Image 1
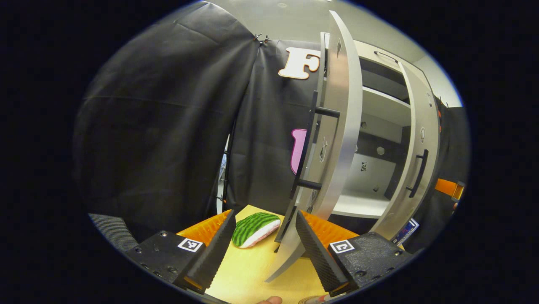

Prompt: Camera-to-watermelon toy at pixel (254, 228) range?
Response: 45.2 centimetres, roughly.

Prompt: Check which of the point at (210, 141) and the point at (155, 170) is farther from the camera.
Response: The point at (210, 141) is the farther one.

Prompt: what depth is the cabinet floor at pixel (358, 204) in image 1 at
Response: 37.4 centimetres from the camera.

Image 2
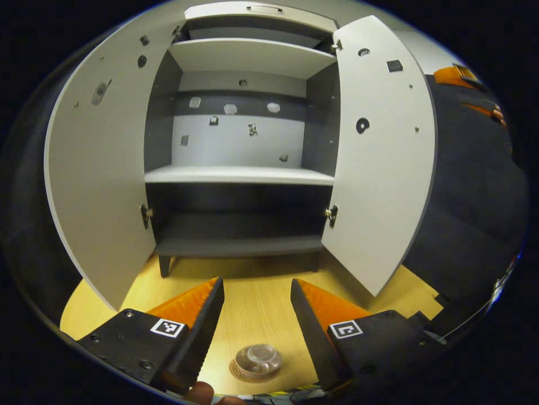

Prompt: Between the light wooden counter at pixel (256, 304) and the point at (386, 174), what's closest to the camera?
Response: The point at (386, 174) is nearer the lens.

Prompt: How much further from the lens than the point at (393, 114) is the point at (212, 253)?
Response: 15.6 centimetres behind.

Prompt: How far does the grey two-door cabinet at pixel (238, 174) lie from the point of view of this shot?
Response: Looks like 36.6 centimetres.

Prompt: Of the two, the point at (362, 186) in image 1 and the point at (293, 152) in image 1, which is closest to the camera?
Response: Pretty sure it's the point at (362, 186) in image 1.

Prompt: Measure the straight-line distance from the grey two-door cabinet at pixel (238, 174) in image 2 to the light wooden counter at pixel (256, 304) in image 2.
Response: That's roughly 33.8 centimetres.

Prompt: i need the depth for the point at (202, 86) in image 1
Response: Looks like 42.5 centimetres.

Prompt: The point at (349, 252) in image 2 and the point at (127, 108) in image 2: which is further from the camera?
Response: I think the point at (349, 252) in image 2.

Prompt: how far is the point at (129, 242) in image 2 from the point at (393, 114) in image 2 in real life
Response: Close to 52.2 centimetres.

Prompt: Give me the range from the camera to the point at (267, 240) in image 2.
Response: That's 43.1 centimetres.

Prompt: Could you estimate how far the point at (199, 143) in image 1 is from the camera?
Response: Close to 51.4 centimetres.

